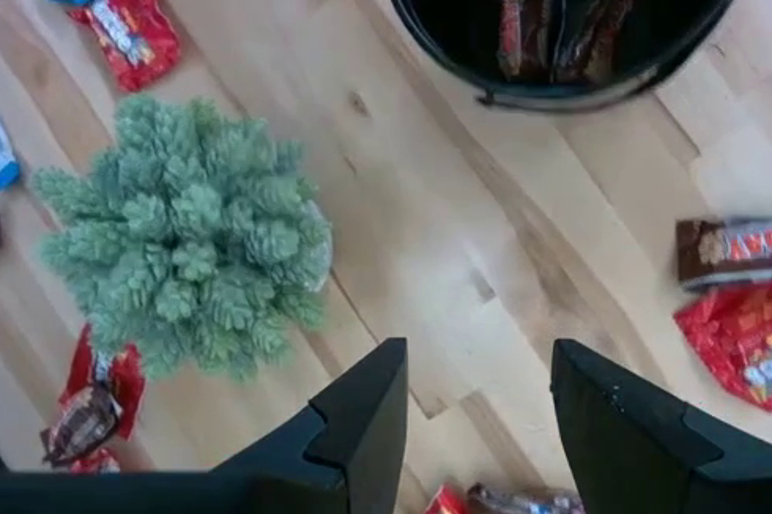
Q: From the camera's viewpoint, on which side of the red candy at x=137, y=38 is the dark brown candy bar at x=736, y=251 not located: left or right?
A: left
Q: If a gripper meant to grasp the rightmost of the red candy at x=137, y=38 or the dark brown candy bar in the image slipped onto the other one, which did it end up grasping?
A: the red candy
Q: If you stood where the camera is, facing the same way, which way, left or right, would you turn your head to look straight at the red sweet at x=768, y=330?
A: right
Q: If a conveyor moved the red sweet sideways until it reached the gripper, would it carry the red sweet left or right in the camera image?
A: left
